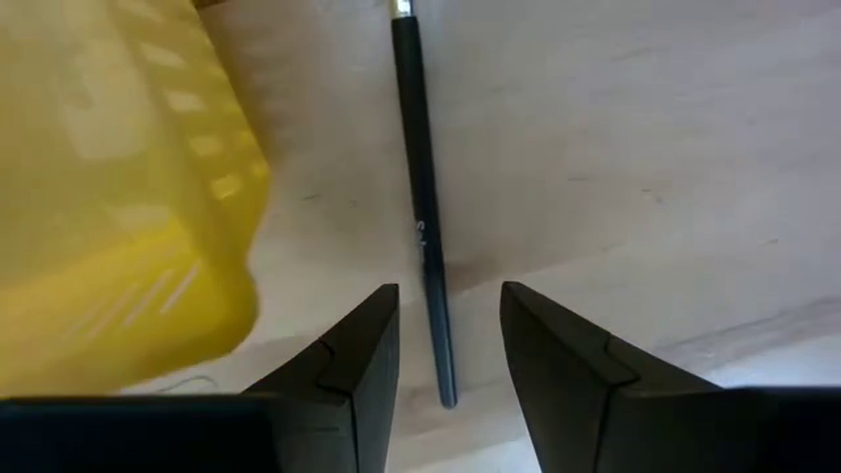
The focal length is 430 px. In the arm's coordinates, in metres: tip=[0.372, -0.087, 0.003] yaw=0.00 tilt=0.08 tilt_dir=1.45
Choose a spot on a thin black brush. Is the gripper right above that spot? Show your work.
Thin black brush: at (423, 209)
Spot straight below the gripper: (453, 280)
Offset right in the image: about -0.009 m
Offset up in the image: about 0.022 m
Image right, in the arm's axes = (cos(yaw), sin(yaw)) = (cos(0.00), sin(0.00)) = (1.000, 0.000)
Image up, in the arm's axes = (-sin(yaw), cos(yaw)) = (0.000, 1.000)
Move = offset right * image right + offset up * image up = -0.009 * (1.000, 0.000) + 0.022 * (0.000, 1.000) = (-0.009, 0.022) m
New position = tip + move = (0.372, -0.087) + (-0.009, 0.022) = (0.363, -0.065) m
Distance to move = sqrt((-0.009)^2 + 0.022^2) = 0.024 m
Lined up (within 0.02 m)? 0.024 >= 0.02, so no
